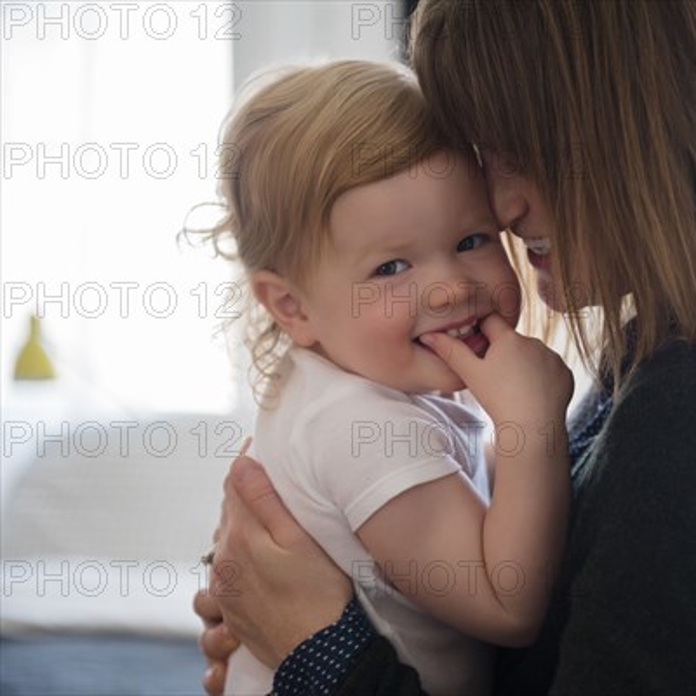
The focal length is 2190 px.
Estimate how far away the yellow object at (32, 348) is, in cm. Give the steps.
Opposite edges: (34, 314), (34, 382)
True size ~ 6.3 cm
Apparent size = 382 - 314 = 68 px
Depth = focal length * true size / apparent size = 2190 * 6.3 / 68 = 202.9 cm
